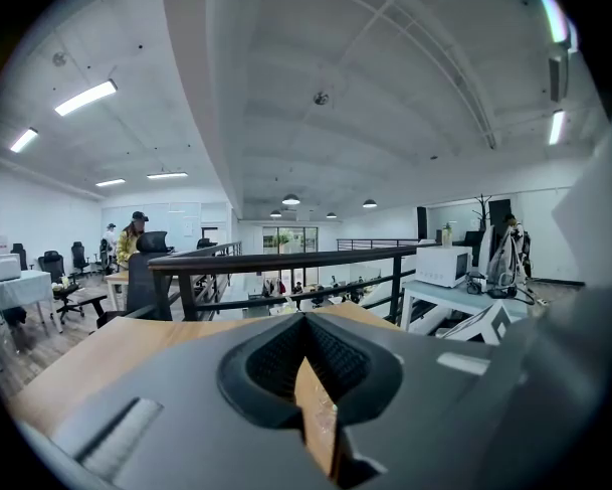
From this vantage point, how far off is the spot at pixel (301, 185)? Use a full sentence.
Along the camera's viewing axis, the spot at pixel (301, 185) is 21.0 ft out.
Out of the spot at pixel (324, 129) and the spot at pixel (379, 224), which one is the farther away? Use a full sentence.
Between the spot at pixel (324, 129) and the spot at pixel (379, 224), the one lying at greater depth is the spot at pixel (379, 224).
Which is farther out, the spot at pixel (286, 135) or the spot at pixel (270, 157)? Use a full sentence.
Of the spot at pixel (286, 135) and the spot at pixel (270, 157), the one with the larger depth is the spot at pixel (270, 157).
